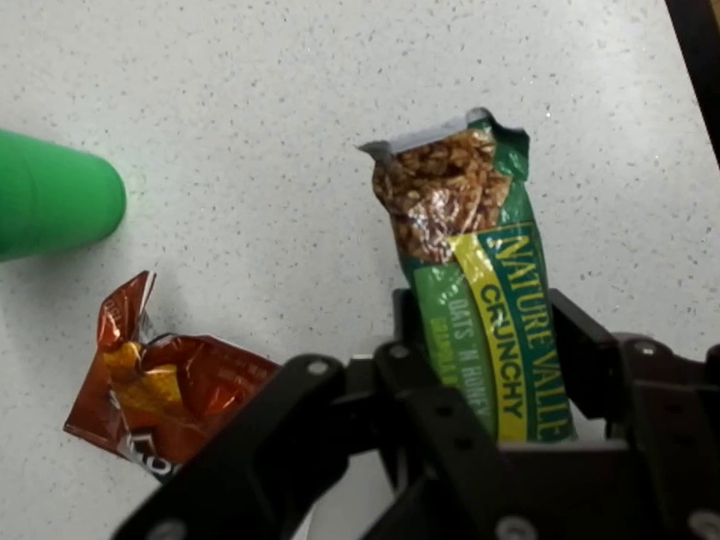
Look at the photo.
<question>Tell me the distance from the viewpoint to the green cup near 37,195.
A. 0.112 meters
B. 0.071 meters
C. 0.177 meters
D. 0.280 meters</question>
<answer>D</answer>
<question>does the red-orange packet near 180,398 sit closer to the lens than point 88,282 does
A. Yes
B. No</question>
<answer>A</answer>
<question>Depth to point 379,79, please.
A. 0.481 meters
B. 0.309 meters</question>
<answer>B</answer>
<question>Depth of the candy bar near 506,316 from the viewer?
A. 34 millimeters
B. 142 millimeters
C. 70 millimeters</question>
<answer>B</answer>
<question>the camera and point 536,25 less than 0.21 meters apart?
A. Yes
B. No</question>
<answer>B</answer>
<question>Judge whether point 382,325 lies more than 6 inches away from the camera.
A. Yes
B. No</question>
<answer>A</answer>
